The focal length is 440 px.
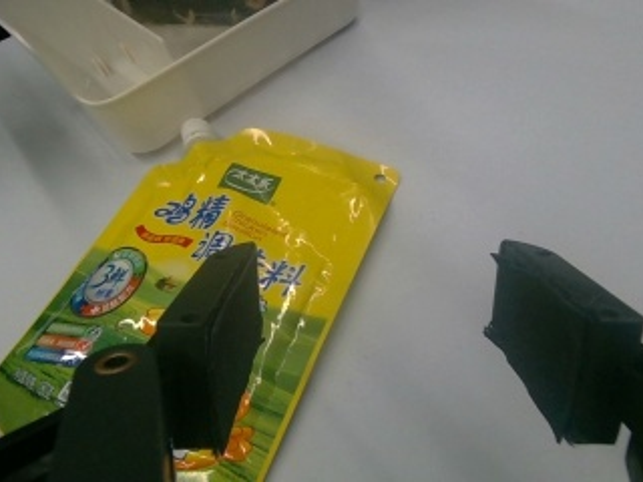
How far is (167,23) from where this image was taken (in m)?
0.33

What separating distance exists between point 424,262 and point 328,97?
0.480 ft

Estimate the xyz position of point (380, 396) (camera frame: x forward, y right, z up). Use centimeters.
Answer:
(18.6, 2.6, -6.7)

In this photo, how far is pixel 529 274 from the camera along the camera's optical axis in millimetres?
85

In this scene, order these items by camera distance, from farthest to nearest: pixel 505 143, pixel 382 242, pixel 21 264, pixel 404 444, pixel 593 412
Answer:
pixel 21 264 > pixel 505 143 > pixel 382 242 > pixel 404 444 > pixel 593 412

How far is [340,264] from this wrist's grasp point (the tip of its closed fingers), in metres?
0.10

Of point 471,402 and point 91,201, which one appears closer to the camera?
point 471,402

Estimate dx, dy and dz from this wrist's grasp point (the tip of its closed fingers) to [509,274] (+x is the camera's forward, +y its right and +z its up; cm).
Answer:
(-2.0, 2.6, -0.1)

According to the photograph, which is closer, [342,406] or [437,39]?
[342,406]

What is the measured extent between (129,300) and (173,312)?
154 mm

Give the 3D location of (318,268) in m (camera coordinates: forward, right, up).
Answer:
(0.217, -0.001, -0.013)

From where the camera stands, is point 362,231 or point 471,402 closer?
point 471,402

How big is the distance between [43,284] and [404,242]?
209 mm

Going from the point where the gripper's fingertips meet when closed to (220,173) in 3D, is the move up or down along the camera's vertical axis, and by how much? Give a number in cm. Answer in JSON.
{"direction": "up", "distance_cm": 4.5}

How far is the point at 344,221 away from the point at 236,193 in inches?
2.46

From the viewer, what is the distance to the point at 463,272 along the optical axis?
0.21m

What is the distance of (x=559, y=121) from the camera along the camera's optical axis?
0.25m

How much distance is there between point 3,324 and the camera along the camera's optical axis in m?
0.25

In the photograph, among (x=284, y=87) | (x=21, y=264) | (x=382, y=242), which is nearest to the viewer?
(x=382, y=242)

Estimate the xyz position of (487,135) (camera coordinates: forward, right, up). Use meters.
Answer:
(0.257, 0.100, 0.063)

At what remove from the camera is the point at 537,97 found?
0.875ft

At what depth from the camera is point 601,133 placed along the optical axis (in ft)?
0.79

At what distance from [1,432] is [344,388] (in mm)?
153

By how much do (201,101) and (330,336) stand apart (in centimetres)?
18.3

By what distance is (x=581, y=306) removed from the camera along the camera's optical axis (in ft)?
0.23

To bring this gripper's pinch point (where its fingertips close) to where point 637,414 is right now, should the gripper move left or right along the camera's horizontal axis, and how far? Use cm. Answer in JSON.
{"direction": "right", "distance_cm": 3.5}

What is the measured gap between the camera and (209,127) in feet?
0.93
